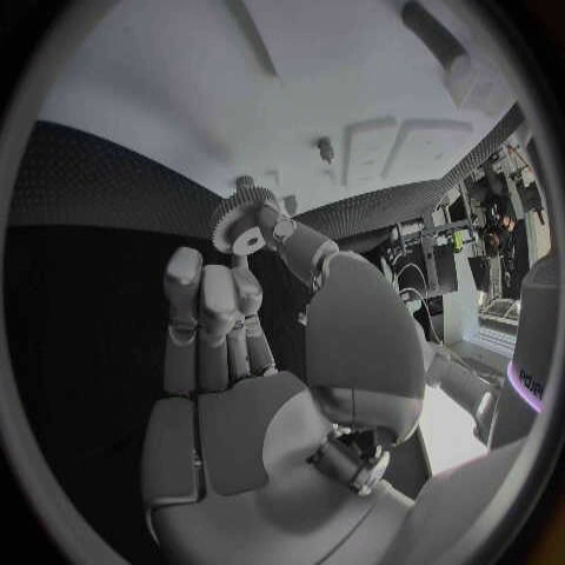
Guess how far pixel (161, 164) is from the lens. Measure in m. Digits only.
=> 0.110
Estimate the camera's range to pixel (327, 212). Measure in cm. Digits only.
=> 33.7
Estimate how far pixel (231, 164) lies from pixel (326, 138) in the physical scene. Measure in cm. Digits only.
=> 9.7
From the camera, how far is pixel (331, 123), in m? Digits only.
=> 0.109
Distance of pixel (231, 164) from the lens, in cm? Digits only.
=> 14.0
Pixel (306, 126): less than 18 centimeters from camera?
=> yes
